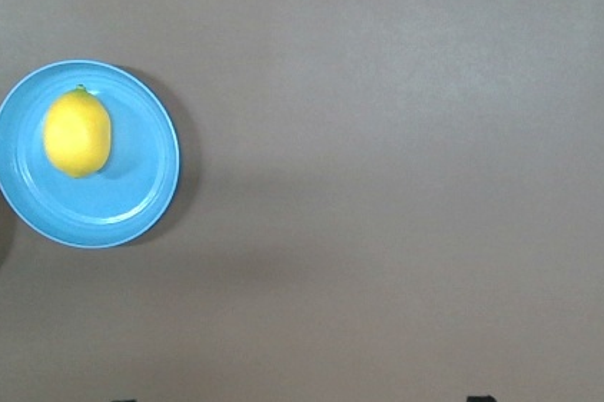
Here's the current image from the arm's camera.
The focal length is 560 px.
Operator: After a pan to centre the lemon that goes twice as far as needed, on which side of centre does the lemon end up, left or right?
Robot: right
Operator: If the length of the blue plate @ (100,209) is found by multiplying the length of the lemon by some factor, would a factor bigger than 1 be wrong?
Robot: no
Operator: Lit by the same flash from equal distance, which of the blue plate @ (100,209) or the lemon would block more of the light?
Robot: the blue plate
